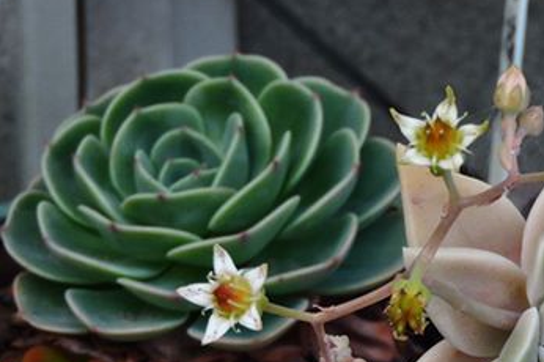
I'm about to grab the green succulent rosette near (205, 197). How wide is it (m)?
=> 0.089
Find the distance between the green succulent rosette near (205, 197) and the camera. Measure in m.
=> 0.405
